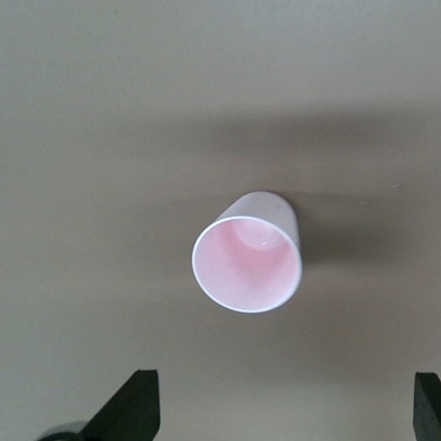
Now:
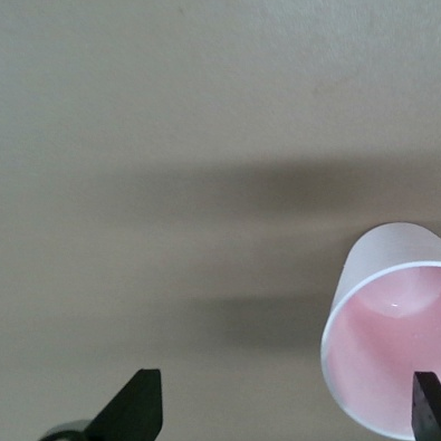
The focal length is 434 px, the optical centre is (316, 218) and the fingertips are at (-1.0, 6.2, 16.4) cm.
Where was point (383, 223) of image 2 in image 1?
[257, 190]
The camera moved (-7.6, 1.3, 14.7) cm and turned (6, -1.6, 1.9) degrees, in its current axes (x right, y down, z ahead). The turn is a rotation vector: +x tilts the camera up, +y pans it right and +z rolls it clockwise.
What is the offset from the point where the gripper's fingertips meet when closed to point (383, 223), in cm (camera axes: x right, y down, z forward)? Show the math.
Match in image 1: (257, 190)
Lens distortion: small
Corrected for the turn = (257, 190) rotated by (-6, 1.6, -1.9) degrees = (269, 237)
Shift in x = 269 − 383 = -114 px
Pixels from centre = 269 − 316 = -47 px
Depth = (focal length × move right − pixels from centre × move ahead) ÷ shift = (434 × (-7.6) − (-47) × 14.7) ÷ (-114) = (-3298.4 − (-690.9)) ÷ (-114) = -2607.5 ÷ (-114) = 22.9 cm
Right of the camera = (x − centre x) × depth ÷ focal length = (383 − 316) × 22.9 ÷ 434 = 3.5 cm
Down from the camera = (y − centre y) × depth ÷ focal length = (223 − 218) × 22.9 ÷ 434 = 0.3 cm
Offset = (right, down, depth) − fingertips = (3.5, 0.3, 22.9) − (-1.0, 6.2, 16.4) = (4.5, -5.9, 6.5) cm
If I closed now, would that point be between the fingertips? no
